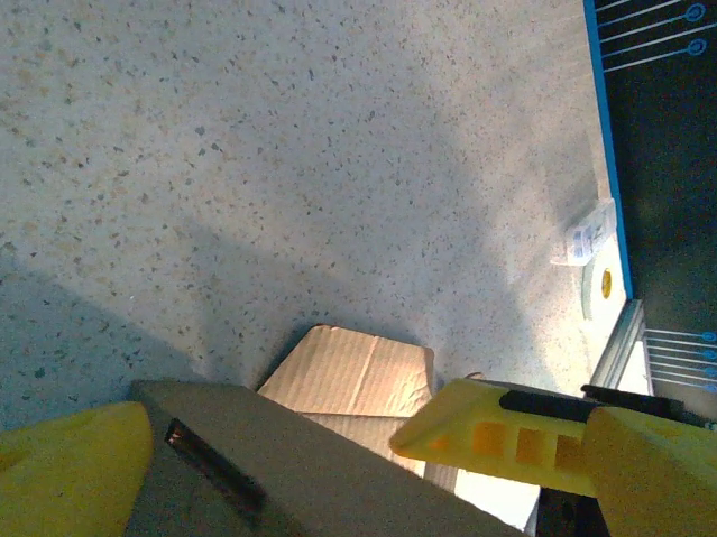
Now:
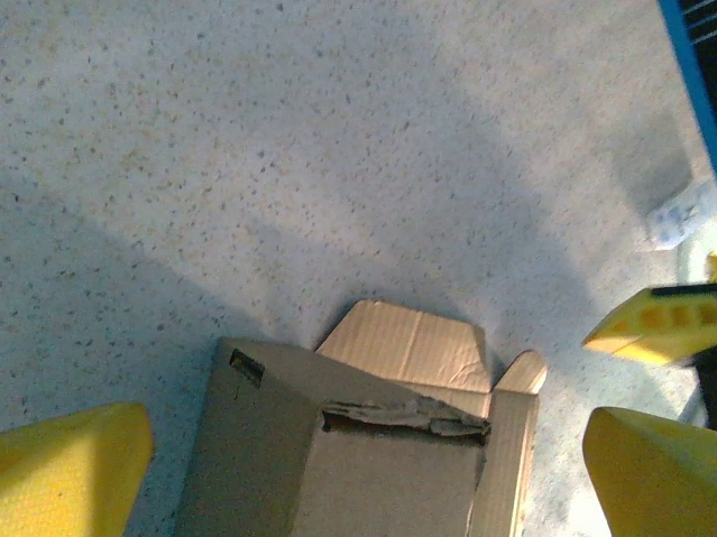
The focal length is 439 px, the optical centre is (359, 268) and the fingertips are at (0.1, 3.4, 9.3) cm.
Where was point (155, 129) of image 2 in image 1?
[41, 73]
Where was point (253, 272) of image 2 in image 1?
[182, 291]
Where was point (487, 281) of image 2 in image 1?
[437, 298]
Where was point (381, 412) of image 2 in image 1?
out of view
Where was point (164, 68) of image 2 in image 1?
out of view
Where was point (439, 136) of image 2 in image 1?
[403, 132]
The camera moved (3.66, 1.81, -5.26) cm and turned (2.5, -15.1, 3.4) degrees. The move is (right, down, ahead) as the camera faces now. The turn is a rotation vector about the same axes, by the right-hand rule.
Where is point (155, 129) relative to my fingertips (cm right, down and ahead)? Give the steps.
Match in image 1: (41, 73)
Lens distortion: small
Corrected for the turn = (41, 73) rotated by (-2.5, 15.1, -3.4) degrees = (187, 133)
Disparity in x = 187 - 155 = 32 px
Pixels from centre = 187 - 359 = -172 px
Depth = (focal length · move right - pixels from centre · move ahead) / disparity = (439 · 3.66 - (-172) · (-5.26)) / 32 = (1606.74 - 904.72) / 32 = 702.02 / 32 = 21.9 cm
Right of the camera ≈ -10.3 cm
Down from the camera ≈ -7.1 cm
From the fingertips = (right, down, depth) - fingertips = (-10.3, -7.1, 21.9) - (0.1, 3.4, 9.3) = (-10.4, -10.5, 12.6) cm
Would the fingertips close on that exact spot? no
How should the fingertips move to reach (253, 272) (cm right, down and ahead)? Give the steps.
Match in image 1: (182, 291)
Lens distortion: small
Corrected for the turn = (182, 291) rotated by (-2.5, 15.1, -3.4) degrees = (308, 315)
Disparity in x = 308 - 253 = 55 px
Pixels from centre = 308 - 359 = -51 px
Depth = (focal length · move right - pixels from centre · move ahead) / disparity = (439 · 3.66 - (-51) · (-5.26)) / 55 = (1606.74 - 268.26) / 55 = 1338.48 / 55 = 24.3 cm
Right of the camera = (x - centre x) · depth / focal length = (253 - 359) · 24.3 / 439 = -5.9 cm
Down from the camera = (y - centre y) · depth / focal length = (272 - 268) · 24.3 / 439 = 0.2 cm
From the fingertips = (right, down, depth) - fingertips = (-5.9, 0.2, 24.3) - (0.1, 3.4, 9.3) = (-6.0, -3.2, 15.0) cm
Would the fingertips close on that exact spot? no
